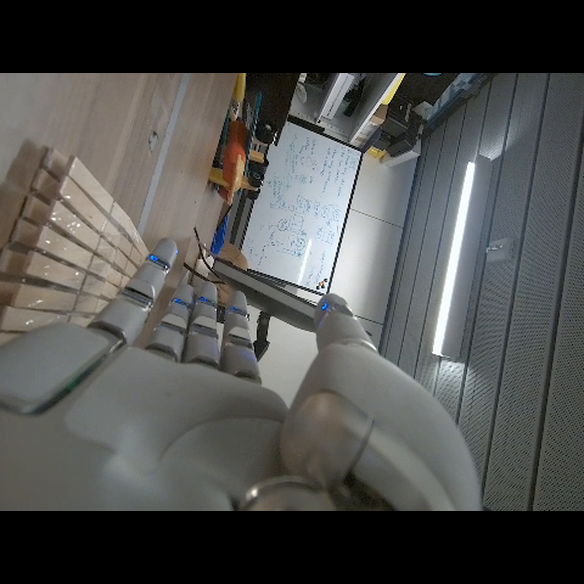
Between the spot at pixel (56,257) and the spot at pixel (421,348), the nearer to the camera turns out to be the spot at pixel (56,257).
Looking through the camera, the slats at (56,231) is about 0.12m away.
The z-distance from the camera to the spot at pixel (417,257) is 2.42m.
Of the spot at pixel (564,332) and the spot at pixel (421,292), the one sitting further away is the spot at pixel (421,292).
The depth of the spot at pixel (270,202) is 2.16m.
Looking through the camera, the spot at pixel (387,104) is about 2.22m away.
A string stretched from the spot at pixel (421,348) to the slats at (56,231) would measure 2.31m.
